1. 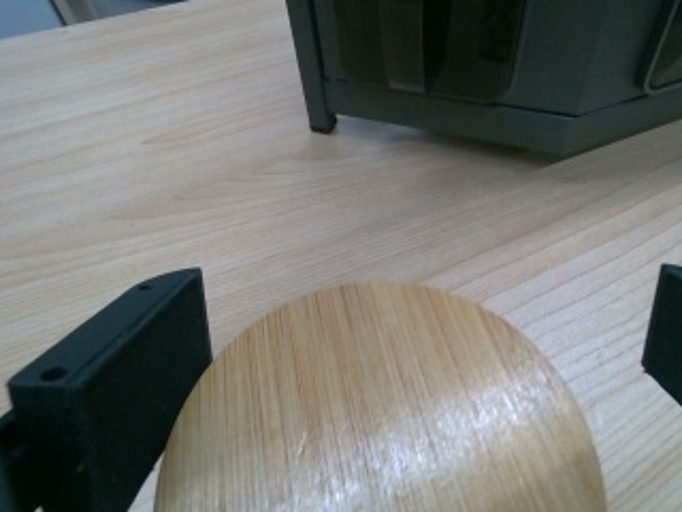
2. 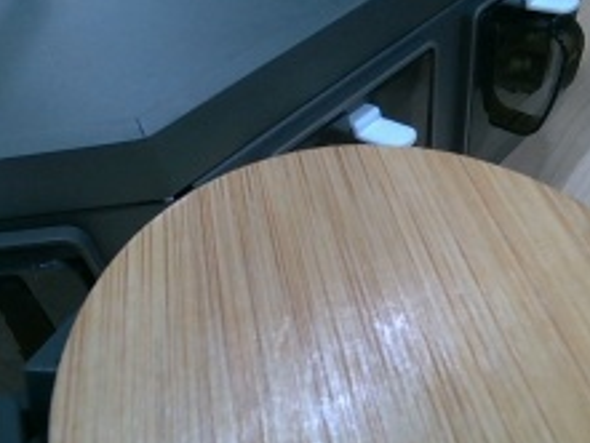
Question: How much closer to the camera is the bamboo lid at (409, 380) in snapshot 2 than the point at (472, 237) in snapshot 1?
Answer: 137 millimeters

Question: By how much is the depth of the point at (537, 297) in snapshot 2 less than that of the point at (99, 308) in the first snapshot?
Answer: 122 millimeters

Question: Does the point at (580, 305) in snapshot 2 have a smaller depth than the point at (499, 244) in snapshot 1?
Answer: yes

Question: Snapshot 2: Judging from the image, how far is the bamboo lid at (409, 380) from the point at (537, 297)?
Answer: 22 millimeters

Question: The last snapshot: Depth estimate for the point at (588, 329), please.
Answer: 71 millimeters

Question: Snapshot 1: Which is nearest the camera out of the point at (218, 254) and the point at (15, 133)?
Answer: the point at (218, 254)

